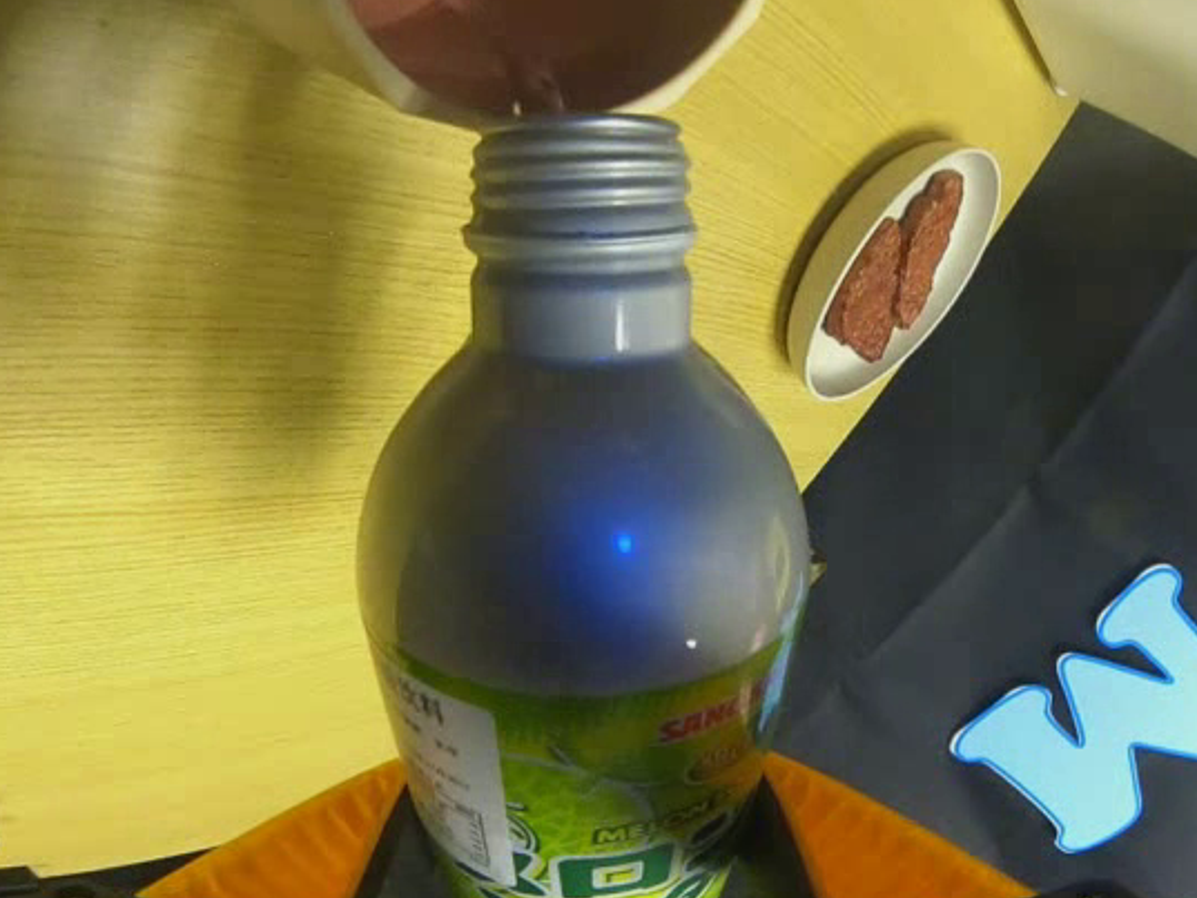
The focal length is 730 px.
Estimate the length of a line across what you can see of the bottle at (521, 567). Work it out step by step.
Real span: about 5.9 cm
Edge pixels: (363, 607), (798, 499)
Apparent span = sqrt((798 - 363)^2 + (607 - 499)^2) = 448 px
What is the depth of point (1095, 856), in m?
0.560
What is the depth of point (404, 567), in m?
0.086
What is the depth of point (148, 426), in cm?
23.9
